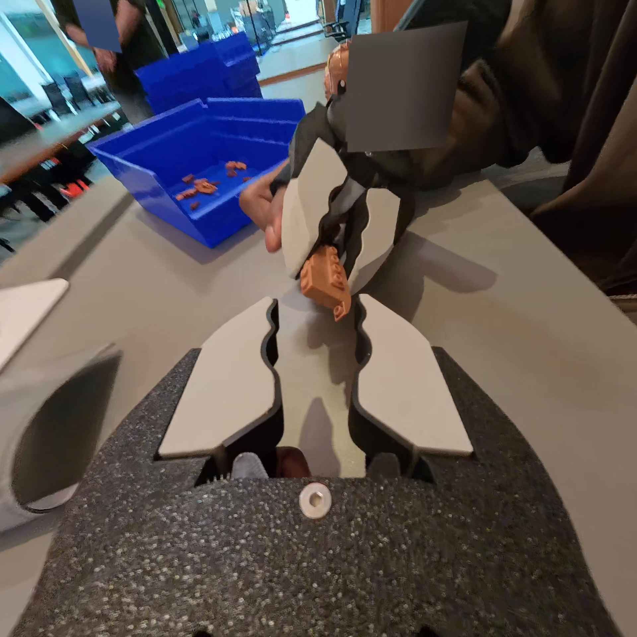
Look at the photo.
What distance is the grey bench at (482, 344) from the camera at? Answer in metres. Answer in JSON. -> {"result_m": 0.193}
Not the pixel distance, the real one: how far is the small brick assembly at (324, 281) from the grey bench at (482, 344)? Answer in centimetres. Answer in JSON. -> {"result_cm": 13.5}
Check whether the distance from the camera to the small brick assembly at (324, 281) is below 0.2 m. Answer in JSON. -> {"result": true}
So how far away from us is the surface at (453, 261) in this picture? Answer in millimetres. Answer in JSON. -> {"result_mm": 252}
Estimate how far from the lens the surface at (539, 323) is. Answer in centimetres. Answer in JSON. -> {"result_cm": 19.5}
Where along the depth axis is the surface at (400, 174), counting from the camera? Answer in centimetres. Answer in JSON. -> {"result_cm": 19.1}
